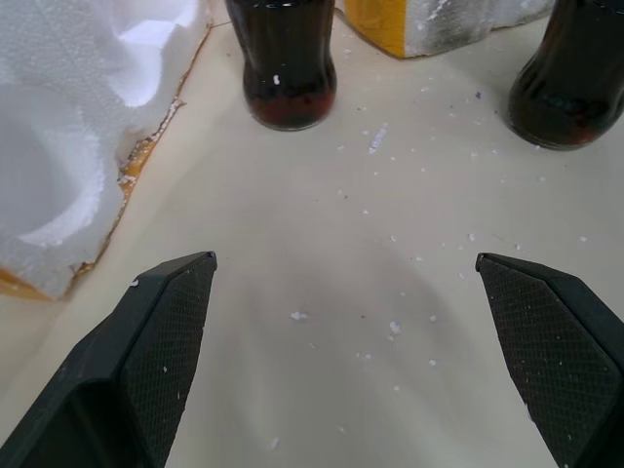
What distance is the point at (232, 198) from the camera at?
206 millimetres
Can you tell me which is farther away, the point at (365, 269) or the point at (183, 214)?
the point at (183, 214)
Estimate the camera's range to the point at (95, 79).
187 millimetres
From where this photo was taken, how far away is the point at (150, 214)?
205 millimetres
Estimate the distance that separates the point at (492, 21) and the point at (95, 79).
252 millimetres
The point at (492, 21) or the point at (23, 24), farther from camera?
the point at (492, 21)
